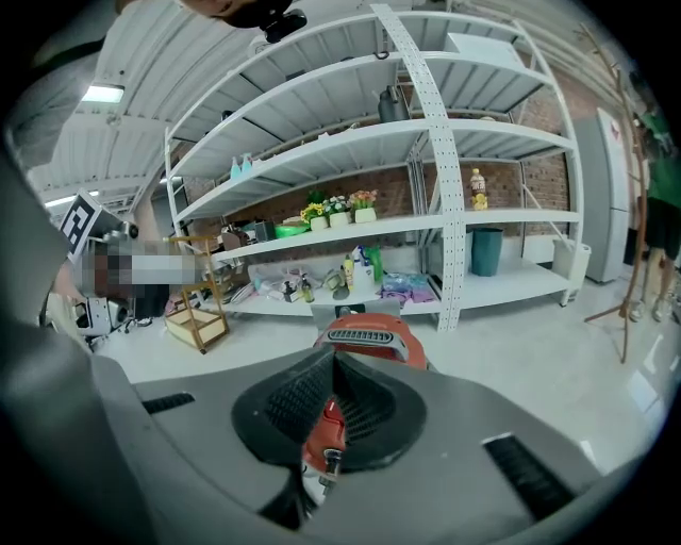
What's the camera's distance to the point at x=362, y=133? Answer in millimetres. A rough figure will do.
=> 560 mm
The point at x=301, y=264 is how far from the camera? Answer in millimetres. A rough figure will do.
=> 1596 mm
In this picture, how far from the camera is the point at x=317, y=323? Answer in millimetres. A rough figure will do.
=> 537 mm
Depth of the point at x=429, y=193 from the viewer? Answer in millimetres. A rough figure will do.
=> 1112 mm
Does the point at x=259, y=155 fall at a range of less than 2000 mm from the camera? True or false?
=> true
Now find how far the point at x=460, y=164 is from the point at x=429, y=193. Answer in millimetres. A rough figure will do.
=> 375 mm
What is the Euclidean distance between the point at x=362, y=133 and the point at x=451, y=242? Answer in millimetres. A rough figure will do.
=> 616 mm
